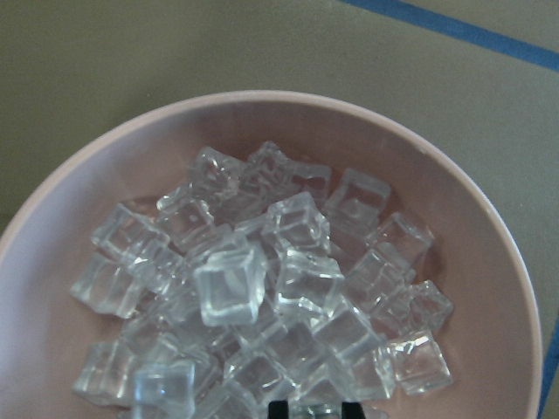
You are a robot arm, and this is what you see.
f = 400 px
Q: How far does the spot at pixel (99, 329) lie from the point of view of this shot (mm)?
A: The spot at pixel (99, 329) sits about 191 millimetres away.
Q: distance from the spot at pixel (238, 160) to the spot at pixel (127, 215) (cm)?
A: Best guess: 5.3 centimetres.
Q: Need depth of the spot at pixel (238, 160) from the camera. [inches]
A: The spot at pixel (238, 160) sits about 7.1 inches away.
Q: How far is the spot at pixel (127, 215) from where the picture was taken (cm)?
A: That's 17.5 centimetres.
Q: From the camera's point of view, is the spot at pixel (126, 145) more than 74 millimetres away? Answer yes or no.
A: Yes
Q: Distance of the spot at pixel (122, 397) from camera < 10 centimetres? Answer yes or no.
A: No
